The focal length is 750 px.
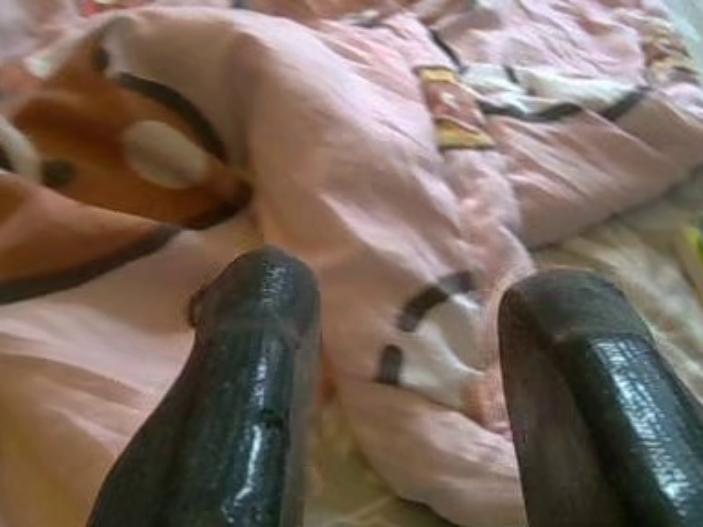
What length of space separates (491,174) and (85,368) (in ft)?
0.733

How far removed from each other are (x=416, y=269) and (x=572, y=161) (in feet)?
0.533

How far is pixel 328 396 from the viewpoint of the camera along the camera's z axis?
0.331 meters

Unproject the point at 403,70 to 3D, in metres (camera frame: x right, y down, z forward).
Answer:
(0.029, -0.108, 0.417)

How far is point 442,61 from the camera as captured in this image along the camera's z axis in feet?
1.485

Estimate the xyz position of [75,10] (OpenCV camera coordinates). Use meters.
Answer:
(-0.195, -0.179, 0.525)

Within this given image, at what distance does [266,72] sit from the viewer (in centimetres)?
33.4

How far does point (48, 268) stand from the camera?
307mm

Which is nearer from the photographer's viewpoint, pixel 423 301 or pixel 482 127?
pixel 423 301

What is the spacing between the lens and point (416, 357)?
1.034ft

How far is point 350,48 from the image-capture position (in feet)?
1.345

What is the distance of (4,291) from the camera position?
0.978 ft

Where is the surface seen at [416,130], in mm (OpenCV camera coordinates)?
(32, -66, 369)

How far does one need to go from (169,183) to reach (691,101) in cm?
38.1

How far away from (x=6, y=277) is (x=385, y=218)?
159mm

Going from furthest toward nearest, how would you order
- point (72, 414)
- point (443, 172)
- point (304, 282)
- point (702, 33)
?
point (702, 33) > point (443, 172) > point (72, 414) > point (304, 282)

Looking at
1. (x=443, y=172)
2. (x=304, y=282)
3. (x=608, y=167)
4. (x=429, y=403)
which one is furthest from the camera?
(x=608, y=167)

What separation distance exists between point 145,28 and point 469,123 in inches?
7.00

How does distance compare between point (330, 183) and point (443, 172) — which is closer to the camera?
point (330, 183)

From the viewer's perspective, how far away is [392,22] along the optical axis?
0.495 metres

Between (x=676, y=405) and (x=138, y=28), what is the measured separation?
333 mm

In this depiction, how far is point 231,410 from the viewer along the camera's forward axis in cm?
6.6
